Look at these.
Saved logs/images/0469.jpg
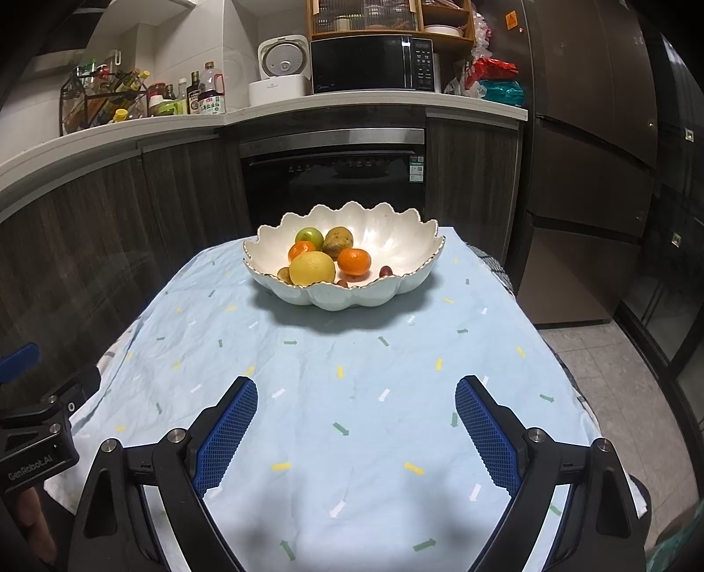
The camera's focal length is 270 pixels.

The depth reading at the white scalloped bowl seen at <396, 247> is 45.0 centimetres.
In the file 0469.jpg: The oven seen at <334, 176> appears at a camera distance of 78.4 centimetres.
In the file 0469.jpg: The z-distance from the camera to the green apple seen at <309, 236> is 42.6 centimetres.
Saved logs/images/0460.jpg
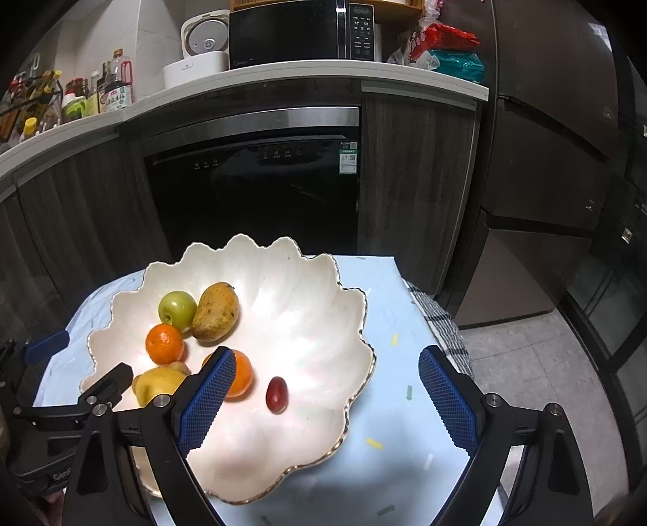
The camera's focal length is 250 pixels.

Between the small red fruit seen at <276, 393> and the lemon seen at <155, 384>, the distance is 10.3 centimetres.
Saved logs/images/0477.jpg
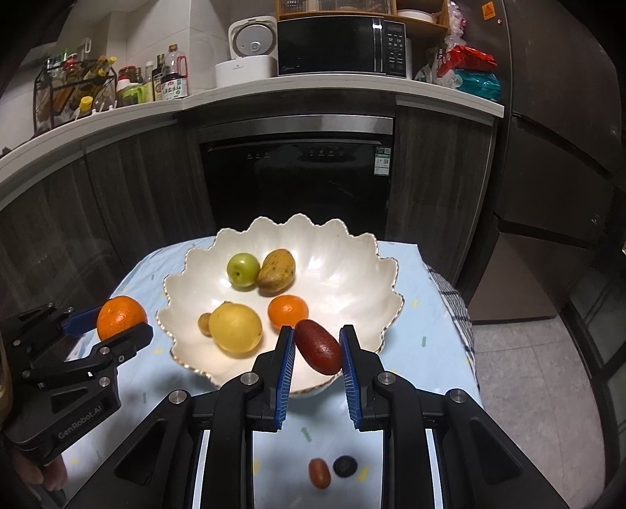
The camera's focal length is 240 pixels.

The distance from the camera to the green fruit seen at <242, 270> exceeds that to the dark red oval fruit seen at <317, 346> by 21.6 centimetres.
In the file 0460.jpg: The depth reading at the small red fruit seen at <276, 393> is 19.2 centimetres.
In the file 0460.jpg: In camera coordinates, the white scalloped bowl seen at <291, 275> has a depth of 28.6 centimetres.
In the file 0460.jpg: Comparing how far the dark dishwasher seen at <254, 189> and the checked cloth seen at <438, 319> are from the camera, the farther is the dark dishwasher.
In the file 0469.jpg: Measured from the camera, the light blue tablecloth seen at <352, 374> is 25.5 centimetres away.
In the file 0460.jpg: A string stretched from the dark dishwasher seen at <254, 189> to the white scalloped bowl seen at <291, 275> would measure 42.0 centimetres.
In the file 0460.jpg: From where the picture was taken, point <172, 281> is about 27.1 centimetres away.
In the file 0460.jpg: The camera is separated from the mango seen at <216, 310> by 24.2 centimetres.
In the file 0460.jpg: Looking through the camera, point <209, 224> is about 65.8 centimetres away.
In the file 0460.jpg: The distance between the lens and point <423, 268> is 80.2 centimetres.
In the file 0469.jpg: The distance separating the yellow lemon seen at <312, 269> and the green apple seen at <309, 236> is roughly 11.8 centimetres.
